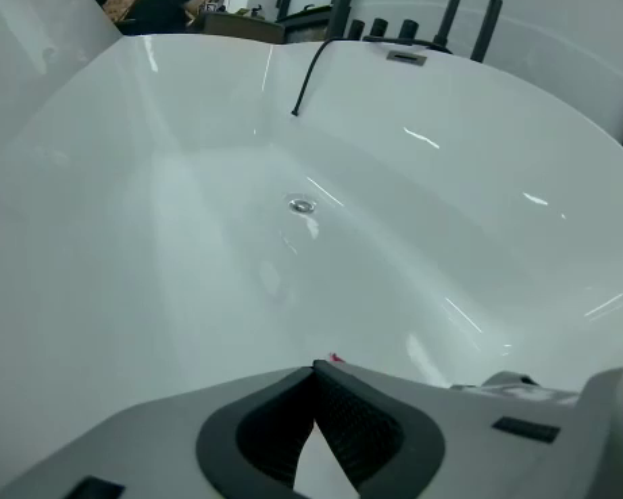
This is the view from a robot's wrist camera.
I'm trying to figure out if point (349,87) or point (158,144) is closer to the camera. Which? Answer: Point (349,87).
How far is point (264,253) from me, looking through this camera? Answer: 35.2 cm.
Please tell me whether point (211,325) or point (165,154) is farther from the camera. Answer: Point (165,154).
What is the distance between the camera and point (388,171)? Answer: 43.9 cm.
